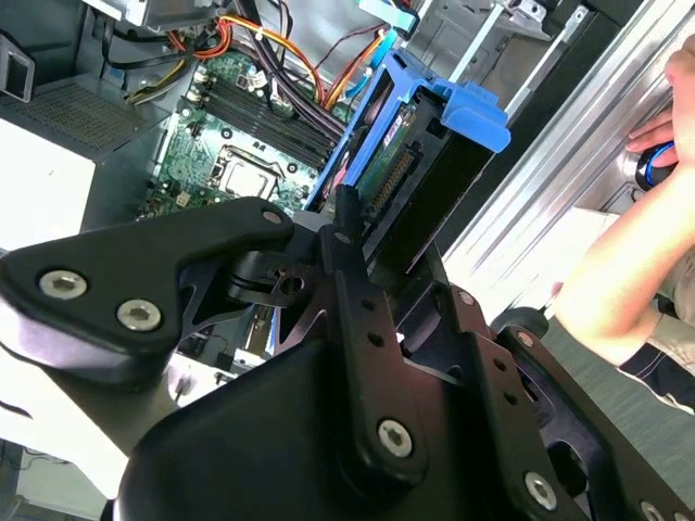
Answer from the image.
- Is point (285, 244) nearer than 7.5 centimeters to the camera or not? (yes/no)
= No.
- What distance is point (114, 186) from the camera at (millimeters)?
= 373
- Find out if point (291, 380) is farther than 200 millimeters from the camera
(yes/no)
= No.
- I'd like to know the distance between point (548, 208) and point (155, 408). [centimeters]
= 50.5
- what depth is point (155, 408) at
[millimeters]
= 67
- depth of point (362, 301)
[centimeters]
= 9.4
